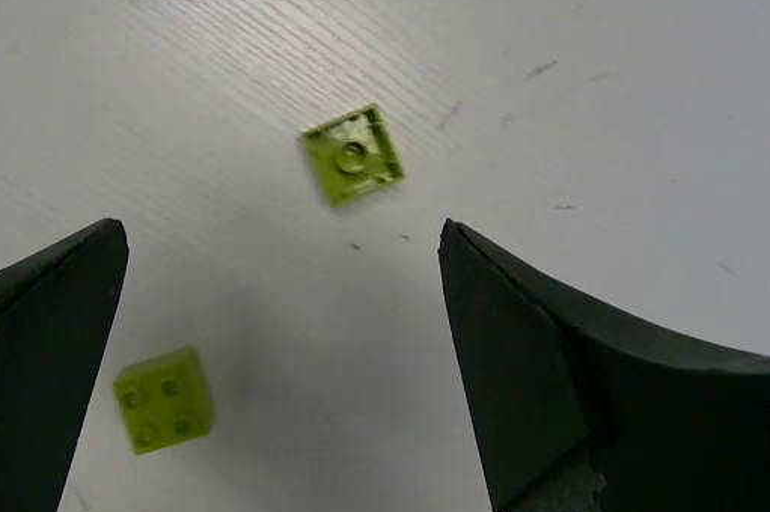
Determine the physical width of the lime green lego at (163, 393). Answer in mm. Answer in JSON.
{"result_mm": 35}
